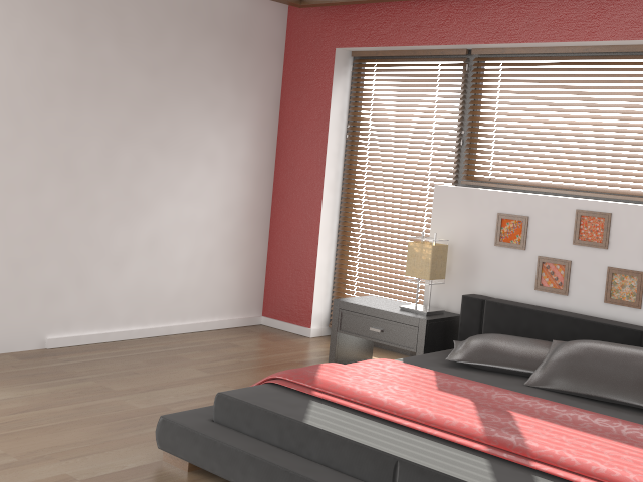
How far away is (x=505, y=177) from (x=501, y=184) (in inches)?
3.1

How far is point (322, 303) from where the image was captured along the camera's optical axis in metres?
6.59

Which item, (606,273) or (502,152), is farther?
(502,152)

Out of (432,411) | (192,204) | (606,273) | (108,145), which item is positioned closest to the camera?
(432,411)

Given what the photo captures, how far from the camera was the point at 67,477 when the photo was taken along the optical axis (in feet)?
11.2

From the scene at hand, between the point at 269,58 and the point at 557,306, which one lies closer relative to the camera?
the point at 557,306

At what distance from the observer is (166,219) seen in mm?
6000

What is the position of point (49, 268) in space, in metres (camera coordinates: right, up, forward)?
(-1.66, -0.17, 5.35)

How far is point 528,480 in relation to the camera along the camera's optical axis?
3.02 meters

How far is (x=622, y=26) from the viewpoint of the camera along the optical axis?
5.02 meters

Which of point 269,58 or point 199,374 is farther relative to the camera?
point 269,58

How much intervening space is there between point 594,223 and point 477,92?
4.11 feet

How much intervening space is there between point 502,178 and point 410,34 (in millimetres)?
1136

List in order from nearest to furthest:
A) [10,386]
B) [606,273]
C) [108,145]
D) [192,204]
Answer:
[10,386]
[606,273]
[108,145]
[192,204]

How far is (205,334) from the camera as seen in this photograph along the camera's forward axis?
247 inches

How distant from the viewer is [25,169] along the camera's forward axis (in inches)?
202

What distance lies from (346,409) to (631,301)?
206cm

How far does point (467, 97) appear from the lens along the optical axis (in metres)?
5.90

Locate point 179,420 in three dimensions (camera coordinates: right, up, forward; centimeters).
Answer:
(-58, -73, 366)

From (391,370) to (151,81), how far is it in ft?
8.67

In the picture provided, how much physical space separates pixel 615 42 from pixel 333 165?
217 cm

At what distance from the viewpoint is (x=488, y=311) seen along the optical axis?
17.3 feet

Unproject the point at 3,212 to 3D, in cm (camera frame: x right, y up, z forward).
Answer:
(-184, 16, 506)
